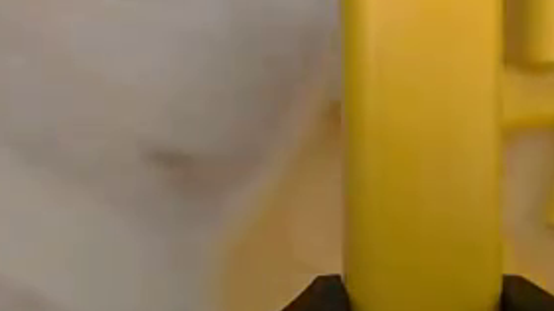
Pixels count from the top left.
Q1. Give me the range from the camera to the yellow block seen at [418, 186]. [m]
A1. 0.095 metres

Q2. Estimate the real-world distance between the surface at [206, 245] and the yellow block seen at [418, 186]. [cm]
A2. 16.5 centimetres

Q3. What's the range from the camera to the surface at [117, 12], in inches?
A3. 9.3 inches

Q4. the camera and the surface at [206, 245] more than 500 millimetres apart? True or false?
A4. false

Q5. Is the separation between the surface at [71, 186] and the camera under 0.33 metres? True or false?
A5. true

